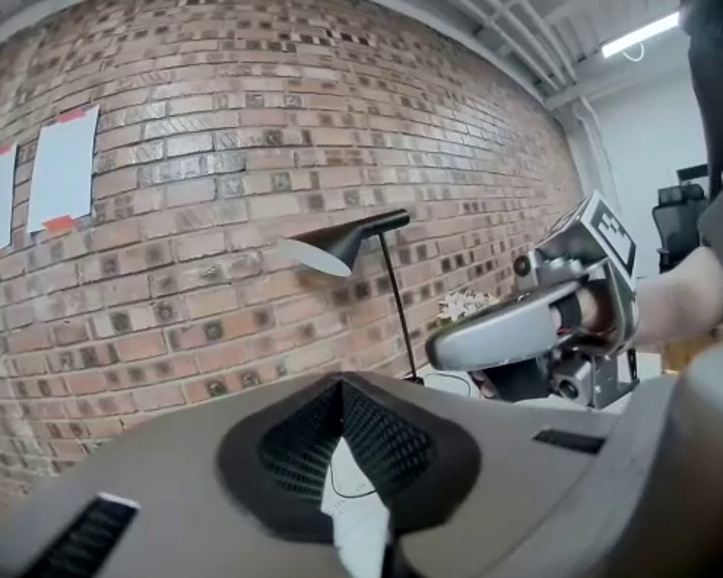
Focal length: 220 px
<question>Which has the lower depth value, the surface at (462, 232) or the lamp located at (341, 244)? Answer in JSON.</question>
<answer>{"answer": "lamp located at (341, 244)"}</answer>
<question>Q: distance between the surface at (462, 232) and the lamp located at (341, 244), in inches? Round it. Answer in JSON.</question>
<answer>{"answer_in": 22}</answer>
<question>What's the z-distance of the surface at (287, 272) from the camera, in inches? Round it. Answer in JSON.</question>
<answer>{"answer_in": 19}</answer>
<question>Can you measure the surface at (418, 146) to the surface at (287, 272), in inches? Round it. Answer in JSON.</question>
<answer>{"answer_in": 24}</answer>
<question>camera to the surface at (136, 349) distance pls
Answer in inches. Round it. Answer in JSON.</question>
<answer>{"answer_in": 13}</answer>
